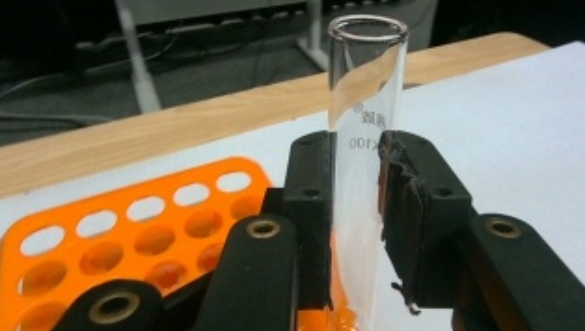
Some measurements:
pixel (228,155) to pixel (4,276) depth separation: 13.5 centimetres
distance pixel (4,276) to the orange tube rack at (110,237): 4.1 centimetres
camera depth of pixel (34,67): 154.5 centimetres
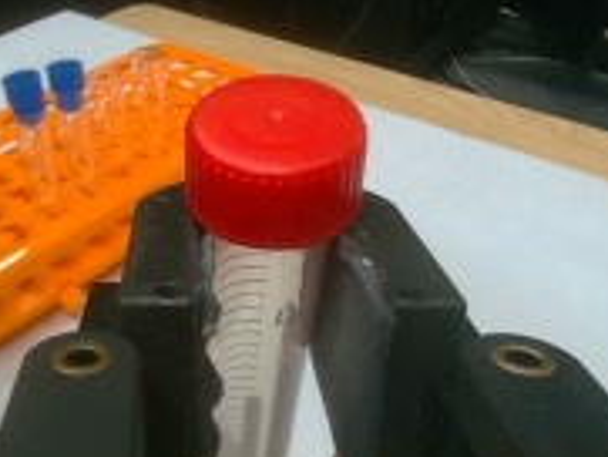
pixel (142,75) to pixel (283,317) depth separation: 35.8 centimetres
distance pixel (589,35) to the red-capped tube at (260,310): 176.9 centimetres
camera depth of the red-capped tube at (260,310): 8.6 centimetres
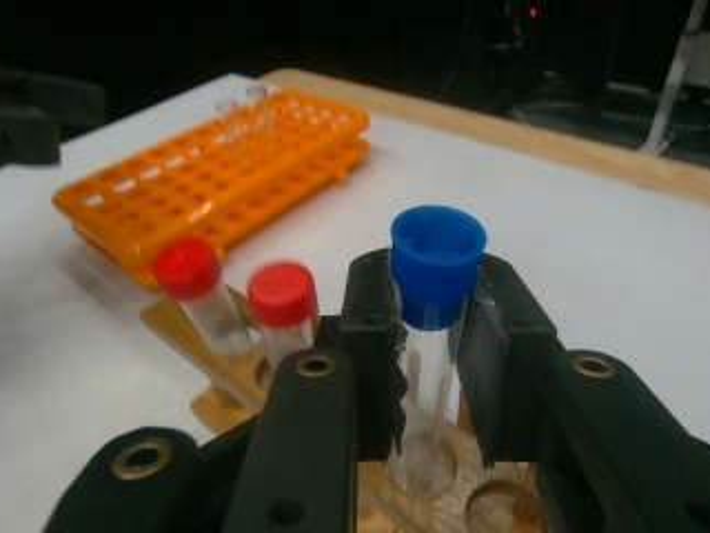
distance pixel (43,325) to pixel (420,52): 148.1 centimetres
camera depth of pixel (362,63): 165.2 centimetres
